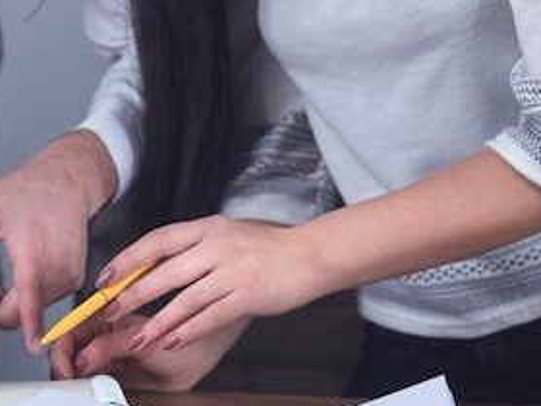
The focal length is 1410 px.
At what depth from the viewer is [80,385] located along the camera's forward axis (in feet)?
3.70

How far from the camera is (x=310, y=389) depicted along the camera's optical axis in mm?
1936

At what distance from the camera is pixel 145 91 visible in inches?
56.8

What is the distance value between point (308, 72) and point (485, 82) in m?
0.17

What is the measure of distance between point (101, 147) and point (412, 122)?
1.00 feet

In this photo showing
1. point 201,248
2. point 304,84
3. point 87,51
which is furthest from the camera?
point 87,51

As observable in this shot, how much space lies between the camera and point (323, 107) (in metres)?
1.36

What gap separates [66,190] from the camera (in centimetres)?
128

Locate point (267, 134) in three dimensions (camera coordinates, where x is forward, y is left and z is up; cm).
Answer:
(148, 0, 7)

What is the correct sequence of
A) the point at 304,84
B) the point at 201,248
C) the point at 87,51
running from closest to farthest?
1. the point at 201,248
2. the point at 304,84
3. the point at 87,51

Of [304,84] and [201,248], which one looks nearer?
[201,248]

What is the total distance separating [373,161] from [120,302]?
13.9 inches

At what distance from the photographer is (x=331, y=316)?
194 cm

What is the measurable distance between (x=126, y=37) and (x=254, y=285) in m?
0.49

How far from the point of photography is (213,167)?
56.7 inches

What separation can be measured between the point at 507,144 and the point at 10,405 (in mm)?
432

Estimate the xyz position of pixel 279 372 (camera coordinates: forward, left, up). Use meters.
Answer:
(1.94, -0.01, -0.23)

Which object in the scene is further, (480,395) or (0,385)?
(480,395)

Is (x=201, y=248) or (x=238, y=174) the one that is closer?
(x=201, y=248)

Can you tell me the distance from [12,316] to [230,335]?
0.77 feet

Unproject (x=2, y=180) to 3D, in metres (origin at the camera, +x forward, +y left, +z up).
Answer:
(1.25, 0.24, 0.02)

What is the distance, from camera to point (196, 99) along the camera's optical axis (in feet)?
4.67

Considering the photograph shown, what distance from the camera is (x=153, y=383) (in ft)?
4.09
